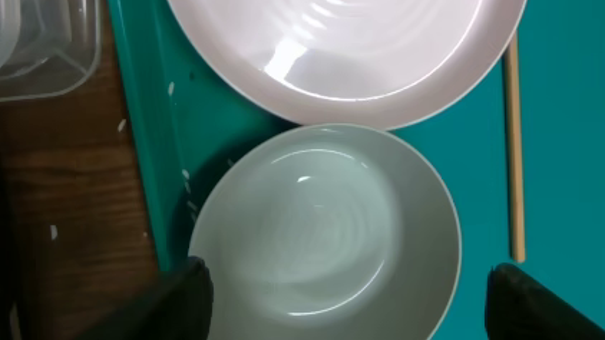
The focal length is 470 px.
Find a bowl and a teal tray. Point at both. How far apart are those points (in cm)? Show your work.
Bowl: pixel (326, 240), depth: about 24.4 cm
Teal tray: pixel (201, 125), depth: about 22.6 cm
Gap in the image plane: about 8.5 cm
Depth gap = 24.4 - 22.6 = 1.8 cm
Total distance = sqrt(gap in the image plane^2 + depth gap^2) = sqrt(8.5^2 + 1.8^2) = 8.7 cm
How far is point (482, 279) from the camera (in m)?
0.280
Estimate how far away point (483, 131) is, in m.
0.270
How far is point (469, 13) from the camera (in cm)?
25.3
